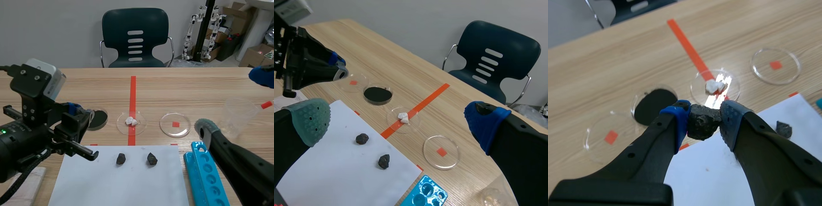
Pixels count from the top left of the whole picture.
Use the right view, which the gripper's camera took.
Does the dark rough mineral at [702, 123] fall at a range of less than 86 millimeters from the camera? no
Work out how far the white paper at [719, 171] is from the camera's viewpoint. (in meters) 0.25 meters
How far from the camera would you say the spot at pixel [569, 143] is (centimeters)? 29 centimeters
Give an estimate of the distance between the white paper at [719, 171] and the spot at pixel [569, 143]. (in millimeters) 260 millimeters
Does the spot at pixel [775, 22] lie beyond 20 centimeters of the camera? yes
